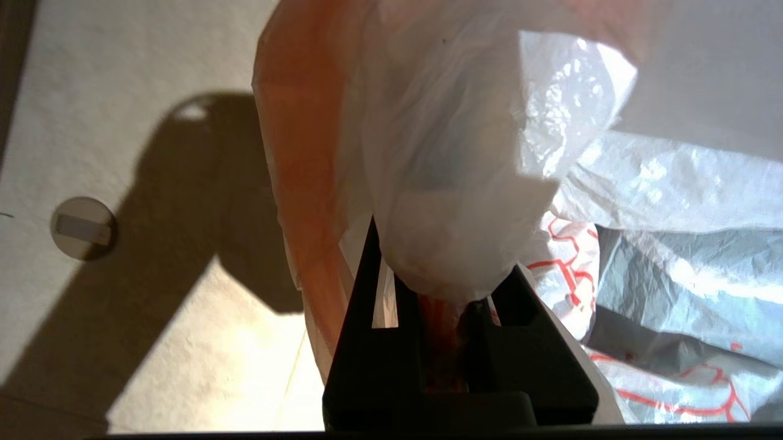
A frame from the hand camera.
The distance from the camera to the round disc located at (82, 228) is 375 millimetres.
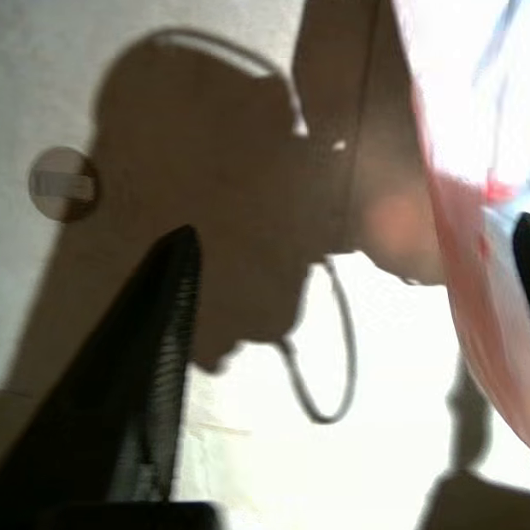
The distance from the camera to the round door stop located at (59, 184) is 458 millimetres.
